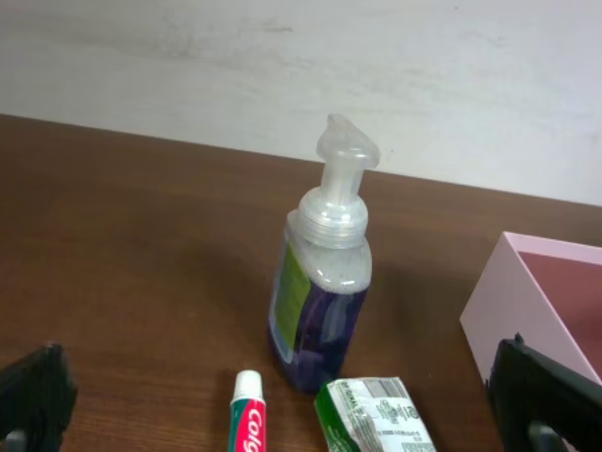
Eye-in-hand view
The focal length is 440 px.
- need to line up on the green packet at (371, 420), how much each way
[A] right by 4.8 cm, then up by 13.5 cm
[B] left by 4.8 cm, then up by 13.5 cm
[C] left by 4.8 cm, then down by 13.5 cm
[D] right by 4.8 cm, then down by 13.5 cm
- D
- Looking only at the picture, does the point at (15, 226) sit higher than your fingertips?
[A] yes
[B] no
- A
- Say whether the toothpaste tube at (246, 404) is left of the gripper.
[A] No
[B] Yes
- B
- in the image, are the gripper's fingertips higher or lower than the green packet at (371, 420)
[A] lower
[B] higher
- B
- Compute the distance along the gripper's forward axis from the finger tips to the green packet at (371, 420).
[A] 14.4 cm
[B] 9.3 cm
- B
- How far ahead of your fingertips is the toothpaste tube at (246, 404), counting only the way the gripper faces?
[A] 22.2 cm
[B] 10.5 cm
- B
